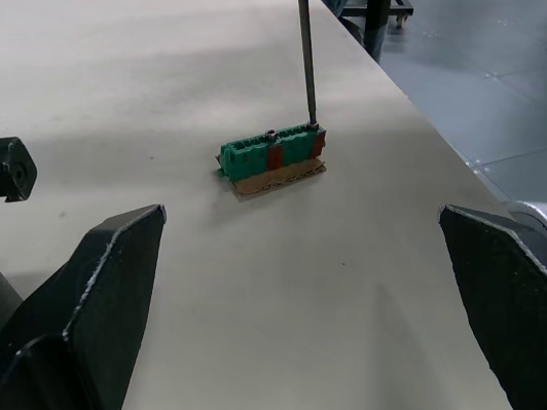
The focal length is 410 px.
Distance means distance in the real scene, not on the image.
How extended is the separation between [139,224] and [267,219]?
7.5cm

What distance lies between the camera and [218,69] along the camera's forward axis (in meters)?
0.242

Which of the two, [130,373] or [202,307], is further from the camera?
[202,307]

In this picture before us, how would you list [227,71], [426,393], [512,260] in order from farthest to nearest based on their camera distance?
[227,71], [426,393], [512,260]

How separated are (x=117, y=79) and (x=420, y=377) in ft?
0.704

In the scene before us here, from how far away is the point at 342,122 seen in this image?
201mm

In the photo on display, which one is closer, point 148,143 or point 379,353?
point 379,353

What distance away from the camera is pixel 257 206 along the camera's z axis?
0.529ft

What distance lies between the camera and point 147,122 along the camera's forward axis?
0.661 feet

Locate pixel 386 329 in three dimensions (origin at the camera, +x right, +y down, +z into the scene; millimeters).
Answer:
(34, 38, 124)

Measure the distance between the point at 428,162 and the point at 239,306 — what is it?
4.20 inches

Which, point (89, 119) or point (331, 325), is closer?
point (331, 325)

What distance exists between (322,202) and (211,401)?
3.27 inches

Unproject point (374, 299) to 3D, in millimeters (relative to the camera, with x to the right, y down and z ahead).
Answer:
(32, 30, 131)

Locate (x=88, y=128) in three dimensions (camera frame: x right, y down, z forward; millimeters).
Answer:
(-92, -38, 198)

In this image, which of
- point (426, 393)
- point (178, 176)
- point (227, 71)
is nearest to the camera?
point (426, 393)

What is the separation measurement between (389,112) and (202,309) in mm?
141

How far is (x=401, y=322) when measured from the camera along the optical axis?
12.5 centimetres

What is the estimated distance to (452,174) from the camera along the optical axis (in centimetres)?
17.4

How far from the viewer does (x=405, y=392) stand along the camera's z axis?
0.111 m

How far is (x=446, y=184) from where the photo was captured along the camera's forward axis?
169mm

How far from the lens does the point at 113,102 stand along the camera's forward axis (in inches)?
8.45
